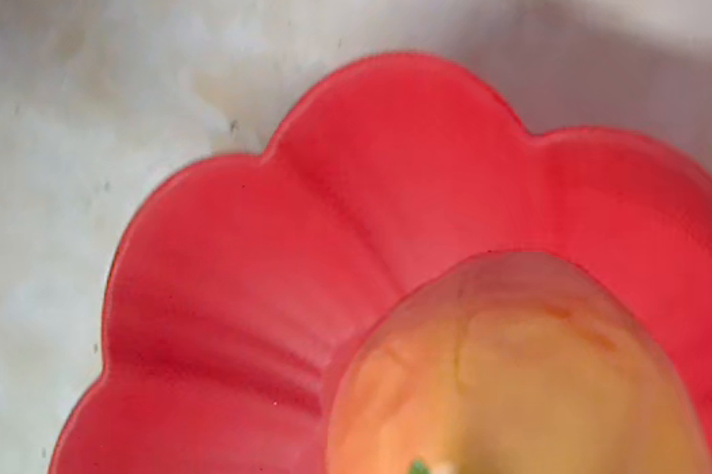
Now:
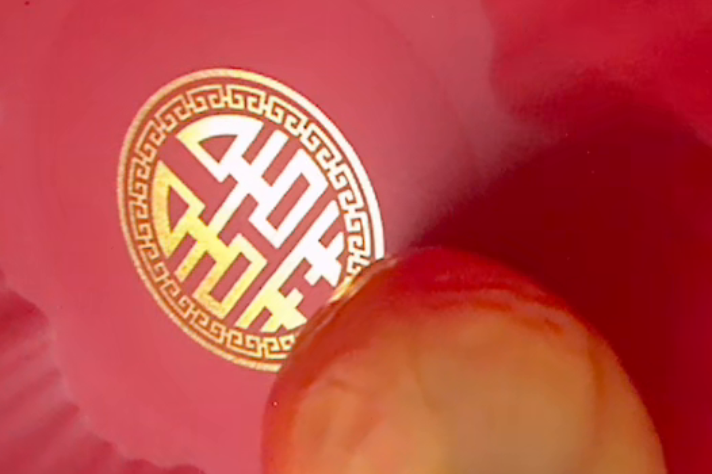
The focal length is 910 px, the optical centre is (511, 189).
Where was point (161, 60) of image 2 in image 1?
hidden
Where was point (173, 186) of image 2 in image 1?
out of view
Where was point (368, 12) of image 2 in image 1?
hidden
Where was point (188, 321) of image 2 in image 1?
out of view
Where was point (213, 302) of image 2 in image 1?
out of view
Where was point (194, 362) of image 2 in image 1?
out of view
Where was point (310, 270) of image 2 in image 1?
out of view
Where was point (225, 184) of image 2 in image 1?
out of view
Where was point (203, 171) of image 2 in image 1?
out of view
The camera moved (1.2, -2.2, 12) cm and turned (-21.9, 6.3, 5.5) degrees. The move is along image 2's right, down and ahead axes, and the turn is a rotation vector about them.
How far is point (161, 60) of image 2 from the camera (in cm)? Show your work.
Same point in image 1: hidden, so can't triangulate
Estimated depth ≈ 17.8 cm
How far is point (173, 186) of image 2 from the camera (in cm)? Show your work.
Same point in image 1: out of view, so can't triangulate
Estimated depth ≈ 18.6 cm
